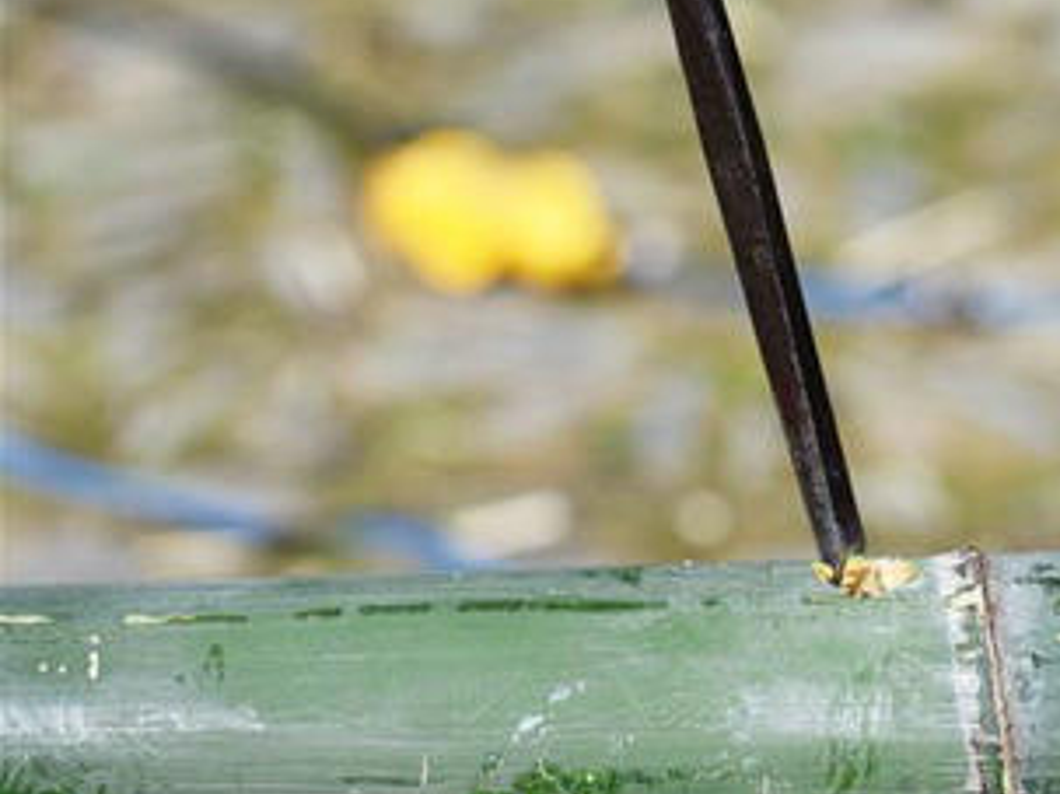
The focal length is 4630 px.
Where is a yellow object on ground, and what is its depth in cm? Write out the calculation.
Pixel: (488, 215)
Endpoints: (362, 187), (617, 243)
Size in pixels = √((617 - 362)² + (243 - 187)²) = 261 px
True size ≈ 13.7 cm
Depth = focal length × true size / size in pixels = 4630 × 13.7 / 261 = 243.0 cm
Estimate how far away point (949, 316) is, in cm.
237.7
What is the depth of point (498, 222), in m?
2.42
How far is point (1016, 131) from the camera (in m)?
2.58
